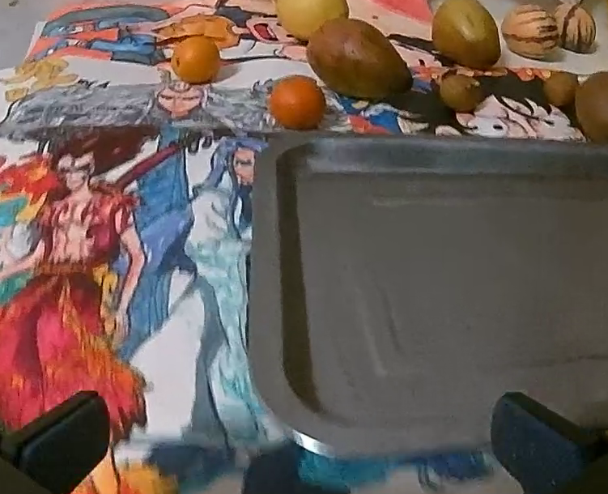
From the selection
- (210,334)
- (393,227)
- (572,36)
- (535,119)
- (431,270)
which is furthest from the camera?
(572,36)

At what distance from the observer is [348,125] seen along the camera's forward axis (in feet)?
1.231

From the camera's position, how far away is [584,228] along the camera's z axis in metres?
0.297

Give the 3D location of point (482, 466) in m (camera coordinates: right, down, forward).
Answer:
(0.060, 0.073, 0.185)

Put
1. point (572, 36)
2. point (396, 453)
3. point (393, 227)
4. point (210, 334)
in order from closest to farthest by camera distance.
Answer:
point (396, 453)
point (210, 334)
point (393, 227)
point (572, 36)

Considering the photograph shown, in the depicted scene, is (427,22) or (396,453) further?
(427,22)

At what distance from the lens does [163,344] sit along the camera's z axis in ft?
0.750

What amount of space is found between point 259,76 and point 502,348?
0.276 metres

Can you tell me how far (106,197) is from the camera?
0.956 ft

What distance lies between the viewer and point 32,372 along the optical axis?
0.211 m

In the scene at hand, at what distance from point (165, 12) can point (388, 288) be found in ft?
1.319

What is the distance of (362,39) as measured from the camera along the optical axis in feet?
1.245

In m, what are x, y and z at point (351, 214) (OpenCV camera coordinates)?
(0.024, -0.016, 0.297)

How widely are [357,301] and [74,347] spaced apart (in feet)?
0.384

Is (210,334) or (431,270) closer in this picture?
(210,334)

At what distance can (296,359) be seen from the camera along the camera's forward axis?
0.217m

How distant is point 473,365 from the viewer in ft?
0.732

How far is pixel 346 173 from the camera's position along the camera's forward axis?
1.071 ft

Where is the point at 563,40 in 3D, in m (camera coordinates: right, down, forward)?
(0.261, -0.208, 0.538)

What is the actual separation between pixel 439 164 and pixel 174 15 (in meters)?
0.323

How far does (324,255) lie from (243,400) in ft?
0.286

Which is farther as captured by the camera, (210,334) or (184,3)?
(184,3)

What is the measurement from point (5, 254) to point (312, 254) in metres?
0.146
